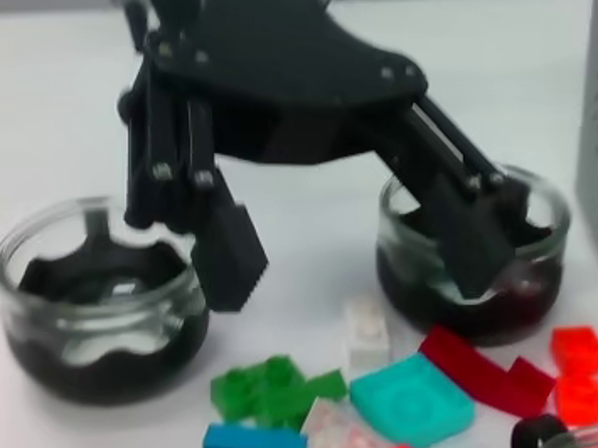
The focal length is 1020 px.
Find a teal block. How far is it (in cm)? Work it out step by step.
Position in the image: (410, 401)
Edges: (379, 370), (446, 437)
Span in the image = sqrt((446 - 379)^2 + (437 - 370)^2) = 95 px
Physical span: about 3.3 cm
Depth = focal length * physical span / span in the image = 1020 * 3.3 / 95 = 35.4 cm
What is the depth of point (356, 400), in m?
0.36
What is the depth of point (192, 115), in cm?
30.1
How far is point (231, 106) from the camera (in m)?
0.31
